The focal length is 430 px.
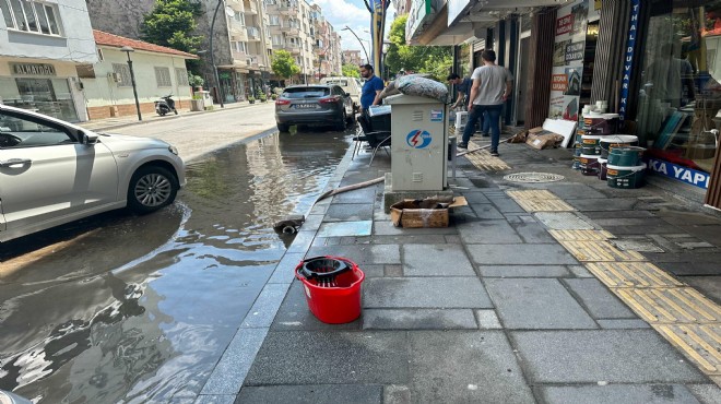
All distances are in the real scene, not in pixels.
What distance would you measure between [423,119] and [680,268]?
264cm

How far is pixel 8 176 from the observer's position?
4.29 metres

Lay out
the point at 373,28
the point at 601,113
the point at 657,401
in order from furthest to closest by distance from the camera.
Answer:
the point at 373,28 > the point at 601,113 > the point at 657,401

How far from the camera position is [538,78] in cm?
957

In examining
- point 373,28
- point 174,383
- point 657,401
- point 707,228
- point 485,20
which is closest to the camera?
point 657,401

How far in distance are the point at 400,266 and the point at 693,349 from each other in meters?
1.96

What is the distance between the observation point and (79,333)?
3.07 meters

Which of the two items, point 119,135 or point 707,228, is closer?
point 707,228

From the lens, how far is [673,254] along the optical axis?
3568 mm

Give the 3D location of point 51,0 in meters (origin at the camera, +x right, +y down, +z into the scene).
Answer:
(-15.19, -9.92, 21.08)

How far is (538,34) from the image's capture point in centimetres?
945

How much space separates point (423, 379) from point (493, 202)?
348 cm

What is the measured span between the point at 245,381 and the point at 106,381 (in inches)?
36.9

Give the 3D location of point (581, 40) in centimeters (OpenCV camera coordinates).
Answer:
(416, -303, 805)

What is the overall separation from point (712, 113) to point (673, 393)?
14.8ft

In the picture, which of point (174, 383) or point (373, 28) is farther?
point (373, 28)

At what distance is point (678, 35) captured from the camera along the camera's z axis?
18.2 feet

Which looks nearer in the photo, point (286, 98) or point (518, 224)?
point (518, 224)

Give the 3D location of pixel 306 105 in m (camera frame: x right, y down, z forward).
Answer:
(-1.66, -2.97, 13.16)

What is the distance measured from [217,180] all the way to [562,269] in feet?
19.9

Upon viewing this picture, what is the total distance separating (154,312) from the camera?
330 cm

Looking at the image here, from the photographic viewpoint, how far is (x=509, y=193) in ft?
18.7

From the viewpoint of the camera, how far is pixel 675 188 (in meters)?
5.15
